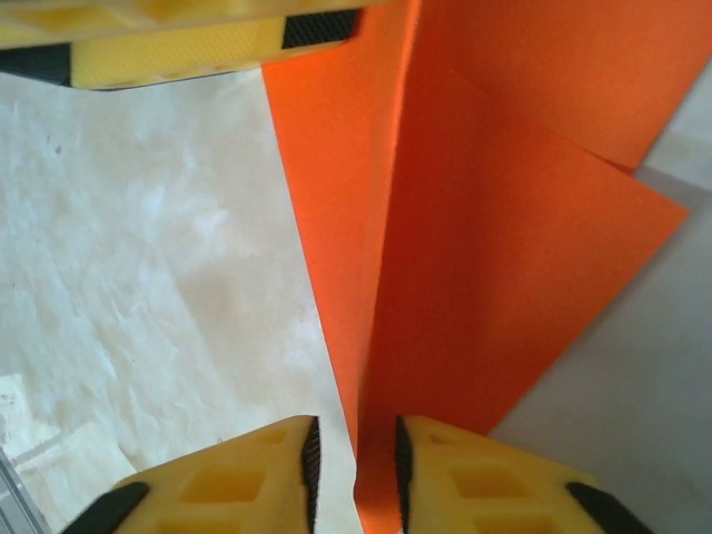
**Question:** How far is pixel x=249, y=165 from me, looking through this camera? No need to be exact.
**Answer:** About 118 millimetres

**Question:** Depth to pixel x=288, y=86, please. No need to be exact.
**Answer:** About 108 millimetres

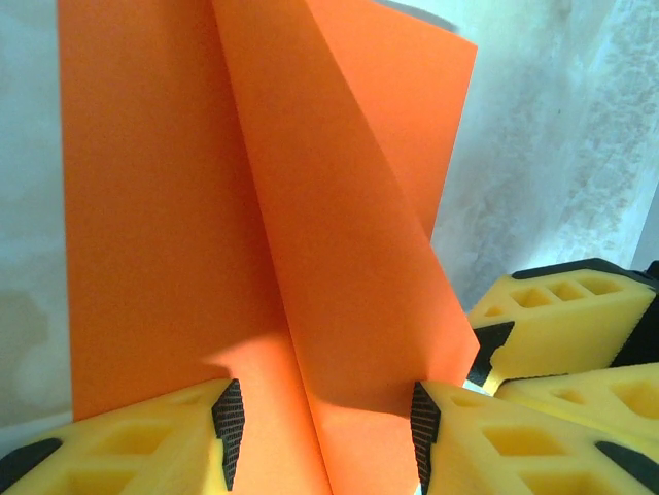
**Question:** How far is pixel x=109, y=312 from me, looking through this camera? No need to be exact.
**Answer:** About 69 millimetres

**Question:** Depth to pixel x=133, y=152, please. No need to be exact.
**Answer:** About 65 millimetres

